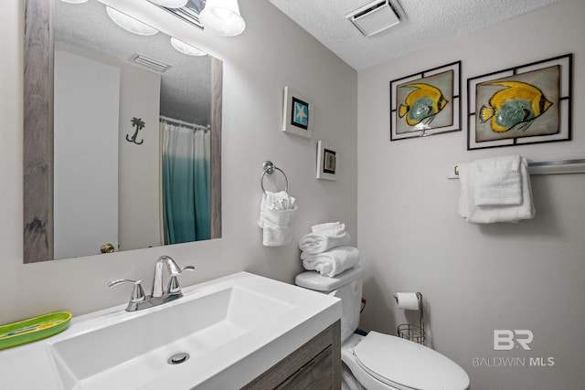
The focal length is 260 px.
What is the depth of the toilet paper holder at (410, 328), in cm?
170.1
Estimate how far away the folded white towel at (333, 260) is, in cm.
134.8
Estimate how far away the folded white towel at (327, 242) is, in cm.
142.1
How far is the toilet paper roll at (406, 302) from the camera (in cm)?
159.1
